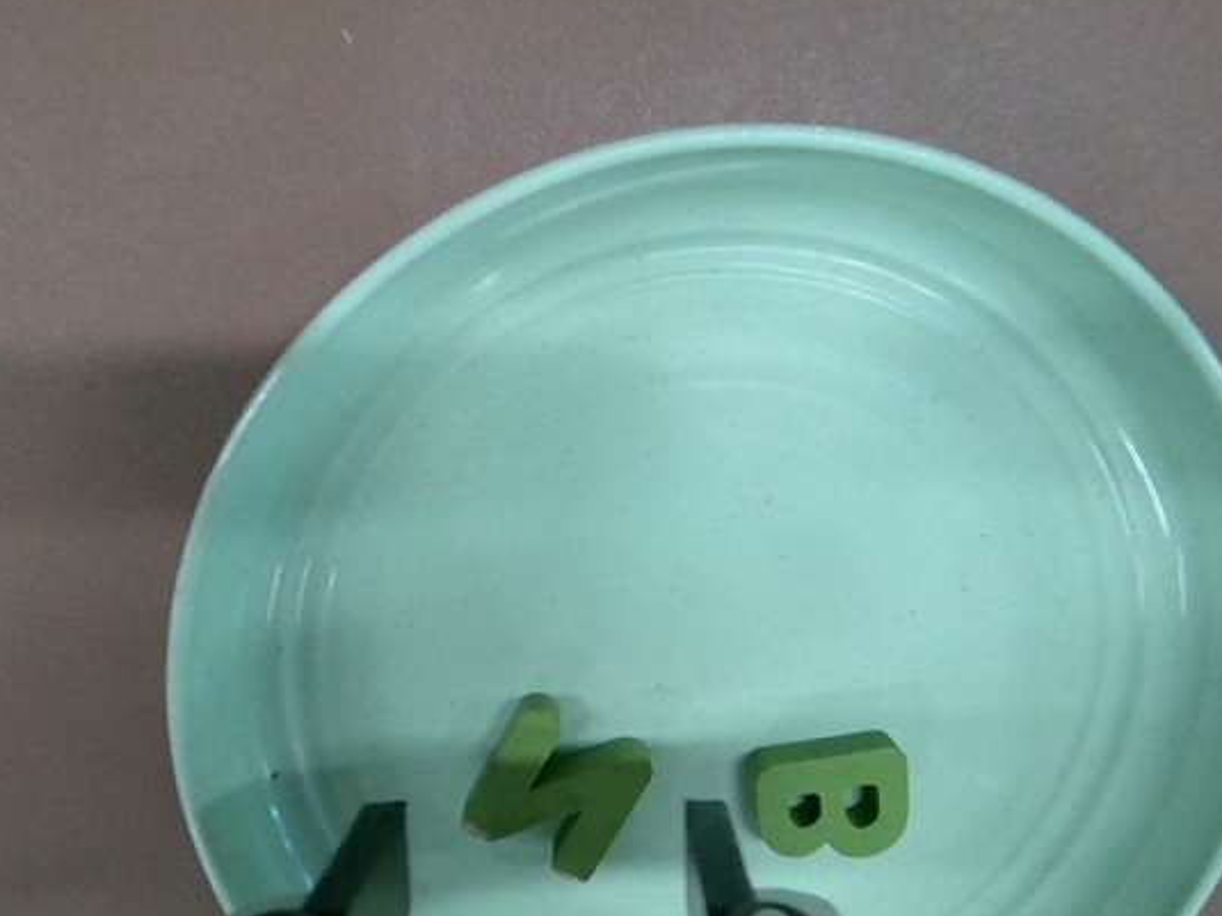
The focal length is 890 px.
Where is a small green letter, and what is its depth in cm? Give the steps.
Position in the image: (832, 791)
Endpoints: (754, 810), (908, 787)
Span in pixels = sqrt((908 - 754)^2 + (810 - 787)^2) = 156 px
Actual span ≈ 3.1 cm
Distance = focal length * actual span / span in pixels = 890 * 3.1 / 156 = 17.7 cm
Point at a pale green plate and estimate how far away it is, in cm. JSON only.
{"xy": [736, 439], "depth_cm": 16.4}
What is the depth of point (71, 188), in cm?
15.2
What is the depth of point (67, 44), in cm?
14.7
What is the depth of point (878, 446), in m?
0.166
